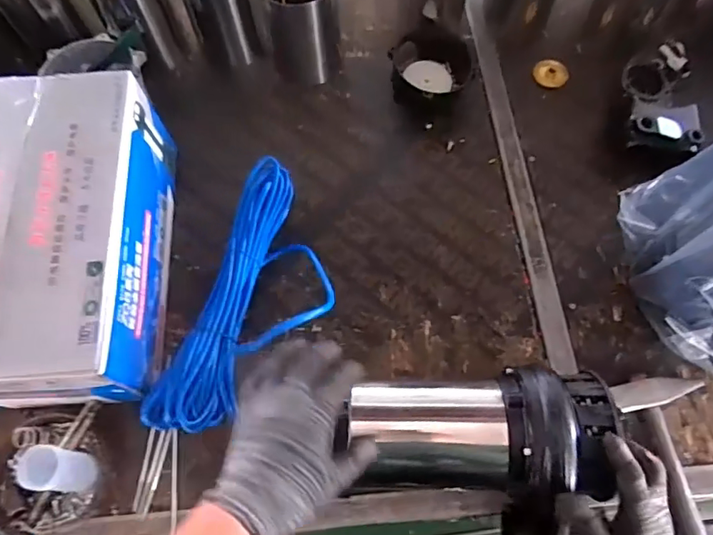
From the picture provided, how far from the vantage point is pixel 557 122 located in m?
0.860

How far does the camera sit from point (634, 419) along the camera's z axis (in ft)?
2.119

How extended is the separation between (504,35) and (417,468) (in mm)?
720

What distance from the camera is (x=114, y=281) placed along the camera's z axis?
57.6cm

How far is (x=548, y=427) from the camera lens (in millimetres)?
514

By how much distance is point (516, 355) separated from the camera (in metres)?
0.692

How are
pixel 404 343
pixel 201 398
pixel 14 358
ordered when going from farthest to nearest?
pixel 404 343, pixel 201 398, pixel 14 358

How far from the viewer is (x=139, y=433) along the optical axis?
65.6 centimetres

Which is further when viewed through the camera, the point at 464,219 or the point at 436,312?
the point at 464,219

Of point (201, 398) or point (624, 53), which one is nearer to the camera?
point (201, 398)

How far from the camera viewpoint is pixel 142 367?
636mm

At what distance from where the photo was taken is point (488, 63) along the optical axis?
902 mm

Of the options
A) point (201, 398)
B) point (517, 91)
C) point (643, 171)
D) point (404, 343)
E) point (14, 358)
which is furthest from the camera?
point (517, 91)

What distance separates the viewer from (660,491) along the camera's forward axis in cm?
50.7

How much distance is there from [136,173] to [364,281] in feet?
1.106

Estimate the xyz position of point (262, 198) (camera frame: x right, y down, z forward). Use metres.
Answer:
(-0.132, -0.098, 0.724)

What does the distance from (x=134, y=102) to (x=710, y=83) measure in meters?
0.992

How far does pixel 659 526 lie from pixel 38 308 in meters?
0.663

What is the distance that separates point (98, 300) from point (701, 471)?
749mm

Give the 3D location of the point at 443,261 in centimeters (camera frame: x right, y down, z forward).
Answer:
(12.8, -0.9, 75.5)

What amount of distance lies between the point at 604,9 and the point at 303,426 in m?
0.855

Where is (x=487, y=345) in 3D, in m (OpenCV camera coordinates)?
(0.177, 0.105, 0.694)

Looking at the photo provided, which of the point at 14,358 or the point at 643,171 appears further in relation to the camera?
the point at 643,171
